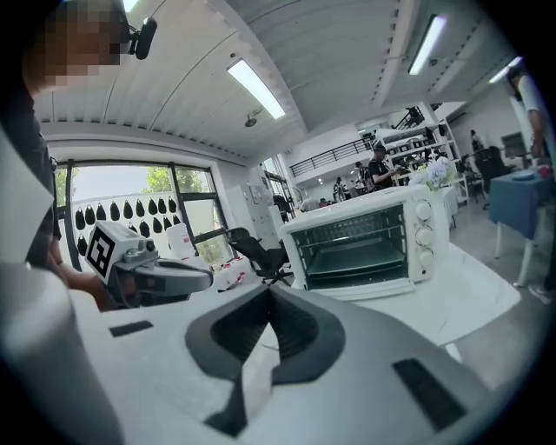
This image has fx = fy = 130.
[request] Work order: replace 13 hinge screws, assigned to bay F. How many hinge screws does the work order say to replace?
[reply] 13 hinge screws
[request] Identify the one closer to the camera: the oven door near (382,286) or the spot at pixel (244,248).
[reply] The oven door near (382,286)
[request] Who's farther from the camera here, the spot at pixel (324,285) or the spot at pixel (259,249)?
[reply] The spot at pixel (259,249)
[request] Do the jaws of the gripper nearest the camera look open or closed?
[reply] They look closed, or nearly so
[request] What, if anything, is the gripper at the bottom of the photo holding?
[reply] The gripper does not appear to be holding anything.
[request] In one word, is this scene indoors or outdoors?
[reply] Indoors
